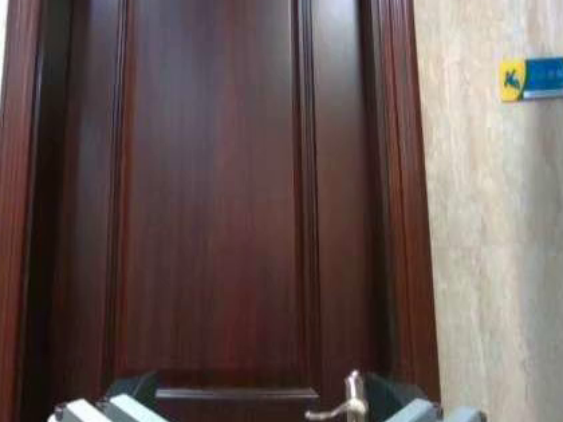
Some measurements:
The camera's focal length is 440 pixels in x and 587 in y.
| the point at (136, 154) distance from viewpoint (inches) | 37 |
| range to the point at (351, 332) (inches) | 34 |
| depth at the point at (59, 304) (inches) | 34 |
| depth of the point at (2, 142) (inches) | 33 |
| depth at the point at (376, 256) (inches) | 34 |
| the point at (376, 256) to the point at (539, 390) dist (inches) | 12 |
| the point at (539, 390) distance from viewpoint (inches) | 30 |
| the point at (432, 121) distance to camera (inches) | 35 |
